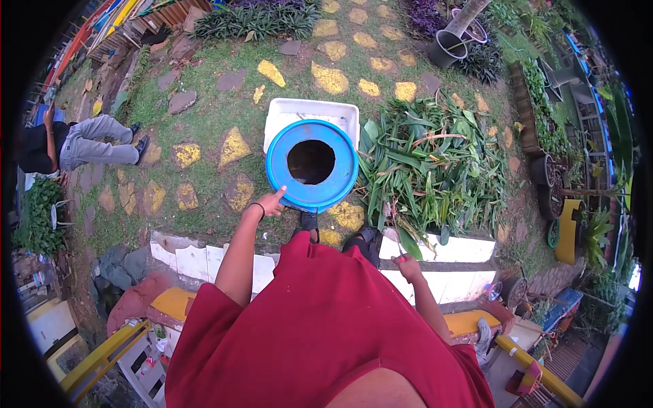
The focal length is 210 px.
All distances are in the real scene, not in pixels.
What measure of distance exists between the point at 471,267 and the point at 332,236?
1201mm

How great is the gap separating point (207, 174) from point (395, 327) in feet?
5.24

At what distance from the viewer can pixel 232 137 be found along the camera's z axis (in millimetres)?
1381

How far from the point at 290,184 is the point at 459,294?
65.61 inches

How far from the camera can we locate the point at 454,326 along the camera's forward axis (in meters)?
1.20

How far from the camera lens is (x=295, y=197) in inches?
26.83

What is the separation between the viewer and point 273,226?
1490mm

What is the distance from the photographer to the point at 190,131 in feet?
4.32

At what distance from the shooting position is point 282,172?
2.192 ft

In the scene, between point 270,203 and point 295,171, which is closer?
point 270,203

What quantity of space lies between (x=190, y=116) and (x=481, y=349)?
10.031 ft

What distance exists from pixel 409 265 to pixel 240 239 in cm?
52.5

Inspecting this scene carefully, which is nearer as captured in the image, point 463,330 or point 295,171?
point 295,171

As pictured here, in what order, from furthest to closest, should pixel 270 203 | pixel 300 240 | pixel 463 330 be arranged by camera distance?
pixel 463 330 > pixel 300 240 > pixel 270 203

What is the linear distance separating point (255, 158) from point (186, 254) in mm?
912

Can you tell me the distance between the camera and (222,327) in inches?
9.54

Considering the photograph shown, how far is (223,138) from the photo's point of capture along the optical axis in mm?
1376

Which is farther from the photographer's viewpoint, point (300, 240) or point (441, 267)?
point (441, 267)

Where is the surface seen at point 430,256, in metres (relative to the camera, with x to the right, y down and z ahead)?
(0.784, 0.364, 1.465)

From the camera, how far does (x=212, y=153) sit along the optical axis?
1.37 m

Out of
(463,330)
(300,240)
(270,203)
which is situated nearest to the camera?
(270,203)

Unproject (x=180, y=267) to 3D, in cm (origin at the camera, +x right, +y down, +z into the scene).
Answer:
(-117.0, 45.7, 129.3)

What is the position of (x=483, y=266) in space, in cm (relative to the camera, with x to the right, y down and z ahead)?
(136.1, 50.3, 143.5)
